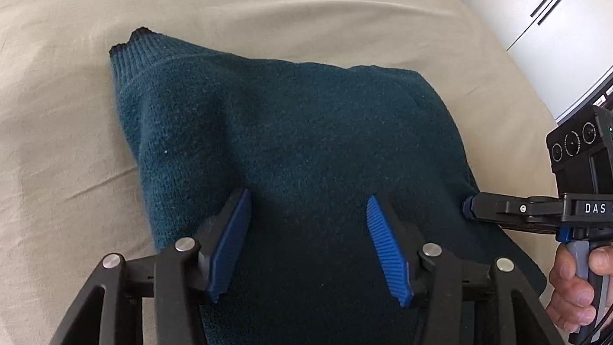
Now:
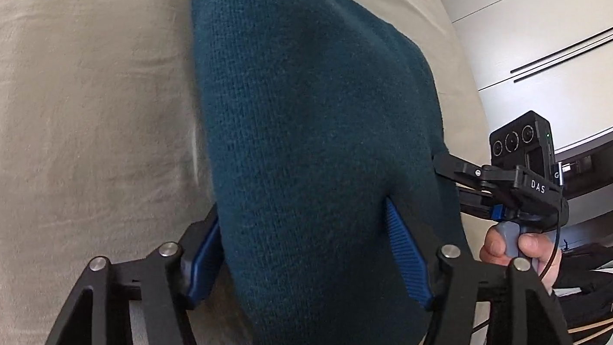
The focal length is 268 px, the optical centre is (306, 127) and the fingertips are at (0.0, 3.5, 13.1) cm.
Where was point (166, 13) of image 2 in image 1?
[127, 196]
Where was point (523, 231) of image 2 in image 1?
[593, 247]
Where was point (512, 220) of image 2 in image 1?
[582, 240]
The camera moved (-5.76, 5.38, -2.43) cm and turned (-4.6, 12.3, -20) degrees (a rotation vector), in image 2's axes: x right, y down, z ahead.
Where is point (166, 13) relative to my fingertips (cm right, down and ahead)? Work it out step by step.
In image 1: (127, 196)
Lens distortion: too large to triangulate
Depth by eye: about 13.0 cm
Right of the camera: about -8.1 cm
Down from the camera: about -6.6 cm
From the fingertips = (right, down, depth) - fingertips = (-8.1, -6.6, 13.0) - (0.0, 3.5, 13.1) = (-8.1, -10.1, -0.1) cm
Between the fingers? no
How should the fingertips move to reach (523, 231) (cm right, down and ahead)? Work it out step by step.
In image 1: (593, 247)
Lens distortion: too large to triangulate
Depth by eye: about 17.3 cm
Right of the camera: about 20.0 cm
Down from the camera: about 9.6 cm
From the fingertips = (right, down, depth) - fingertips = (20.0, 9.6, 17.3) - (0.0, 3.5, 13.1) = (20.0, 6.1, 4.2) cm
Between the fingers? no
